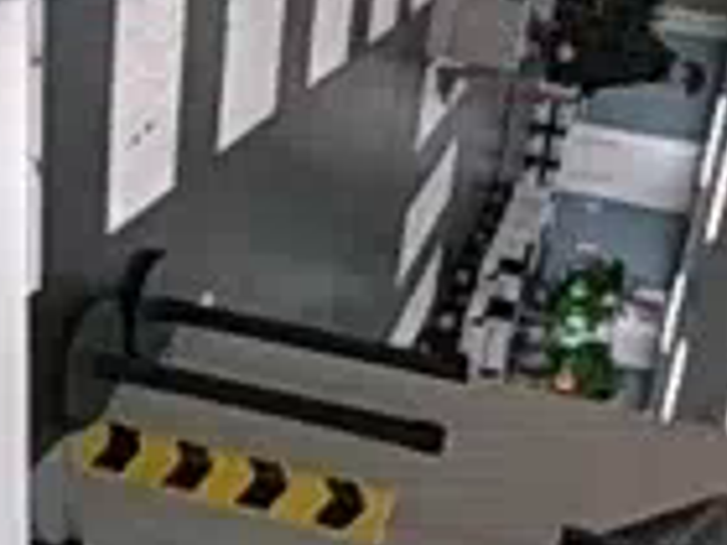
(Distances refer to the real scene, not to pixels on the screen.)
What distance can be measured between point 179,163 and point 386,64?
106.01 inches

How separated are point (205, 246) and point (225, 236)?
0.186 m

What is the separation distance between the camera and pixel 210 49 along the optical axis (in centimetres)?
313.6

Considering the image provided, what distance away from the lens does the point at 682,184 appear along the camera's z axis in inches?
601.87

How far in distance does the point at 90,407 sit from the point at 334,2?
219.4 cm

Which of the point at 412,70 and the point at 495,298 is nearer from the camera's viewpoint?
the point at 412,70

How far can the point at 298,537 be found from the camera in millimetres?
2752

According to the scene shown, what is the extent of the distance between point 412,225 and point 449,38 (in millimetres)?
1357

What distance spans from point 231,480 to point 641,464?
1.085 metres

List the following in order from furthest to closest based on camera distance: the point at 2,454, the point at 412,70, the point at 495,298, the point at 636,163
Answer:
the point at 636,163 > the point at 495,298 > the point at 412,70 > the point at 2,454

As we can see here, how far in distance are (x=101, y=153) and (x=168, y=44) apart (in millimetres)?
404

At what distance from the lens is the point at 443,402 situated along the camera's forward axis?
3206 mm

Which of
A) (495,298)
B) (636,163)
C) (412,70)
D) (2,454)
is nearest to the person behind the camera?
(2,454)

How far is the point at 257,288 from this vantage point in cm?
416.8

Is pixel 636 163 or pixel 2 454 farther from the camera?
pixel 636 163

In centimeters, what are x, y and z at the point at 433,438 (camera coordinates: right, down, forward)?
(15.7, 37.2, 256.2)

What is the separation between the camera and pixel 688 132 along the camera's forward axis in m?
15.132

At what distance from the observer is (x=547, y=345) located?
35.950 ft

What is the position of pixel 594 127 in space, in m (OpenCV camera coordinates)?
(3.173, -2.017, 15.468)

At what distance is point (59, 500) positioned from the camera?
277.9 cm

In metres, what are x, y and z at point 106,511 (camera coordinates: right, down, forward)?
(-0.648, 0.600, 2.861)

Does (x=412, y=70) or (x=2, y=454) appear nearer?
(x=2, y=454)

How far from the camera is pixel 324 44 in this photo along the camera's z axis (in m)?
4.334
